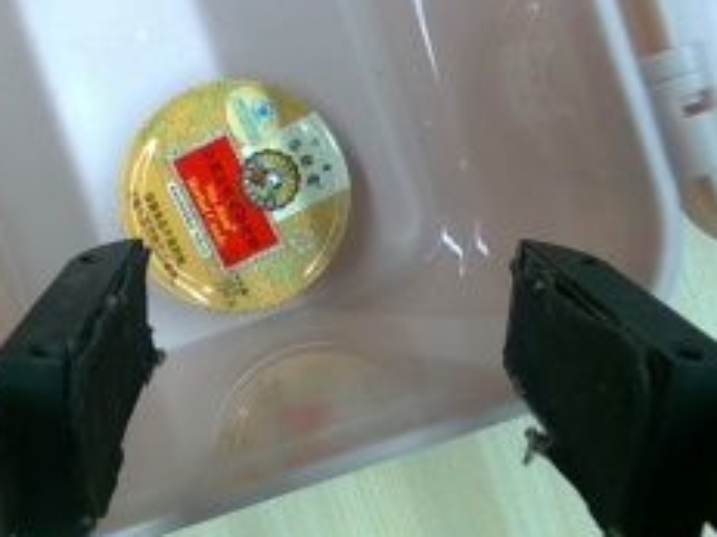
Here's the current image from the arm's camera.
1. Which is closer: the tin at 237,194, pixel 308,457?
pixel 308,457
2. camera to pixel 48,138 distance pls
approx. 21.0 centimetres
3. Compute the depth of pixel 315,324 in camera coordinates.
approx. 22.5 centimetres
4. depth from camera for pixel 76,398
approx. 7.0 centimetres
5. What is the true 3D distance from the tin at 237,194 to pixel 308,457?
approx. 10.6 centimetres
